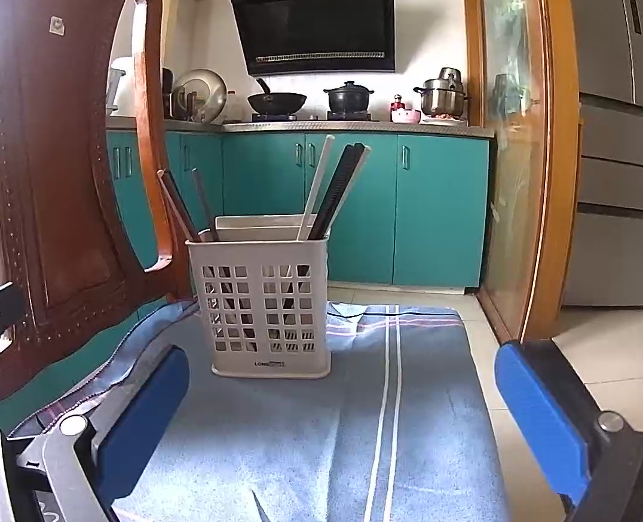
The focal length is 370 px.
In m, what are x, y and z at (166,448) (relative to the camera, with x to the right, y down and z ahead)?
(-0.139, 0.167, 0.276)

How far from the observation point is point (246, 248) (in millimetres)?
353

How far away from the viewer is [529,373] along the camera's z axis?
8.2 centimetres

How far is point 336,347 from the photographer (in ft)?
1.479

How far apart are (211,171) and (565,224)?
1482 millimetres

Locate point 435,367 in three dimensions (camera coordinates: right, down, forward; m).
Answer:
(0.122, 0.117, 0.376)

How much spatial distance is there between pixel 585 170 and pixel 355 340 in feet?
4.664

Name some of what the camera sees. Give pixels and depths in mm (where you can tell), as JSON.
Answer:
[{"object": "blue cloth", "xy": [349, 450], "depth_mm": 281}, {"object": "fridge", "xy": [624, 122], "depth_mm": 1128}, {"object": "grey perforated utensil holder", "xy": [268, 307], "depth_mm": 373}, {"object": "glass partition", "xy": [505, 92]}]

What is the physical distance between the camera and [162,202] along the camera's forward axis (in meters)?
0.484

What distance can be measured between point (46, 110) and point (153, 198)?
0.704ft

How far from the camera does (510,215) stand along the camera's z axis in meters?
1.274

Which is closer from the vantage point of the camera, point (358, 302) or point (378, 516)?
point (378, 516)

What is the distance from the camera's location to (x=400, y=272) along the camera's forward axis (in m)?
1.728

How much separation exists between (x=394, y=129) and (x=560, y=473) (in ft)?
5.282

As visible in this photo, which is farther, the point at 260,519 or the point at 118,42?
the point at 118,42

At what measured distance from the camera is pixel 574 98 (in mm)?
930

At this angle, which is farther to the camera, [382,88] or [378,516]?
[382,88]

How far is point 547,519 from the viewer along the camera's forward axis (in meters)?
0.525
